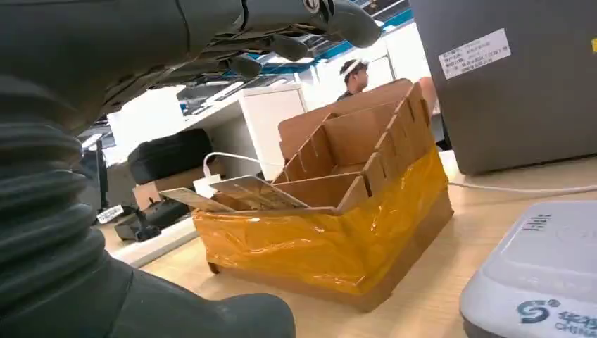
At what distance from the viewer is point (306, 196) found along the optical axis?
24.6cm

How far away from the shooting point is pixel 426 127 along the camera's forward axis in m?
0.278

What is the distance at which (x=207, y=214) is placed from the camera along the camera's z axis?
11.16 inches
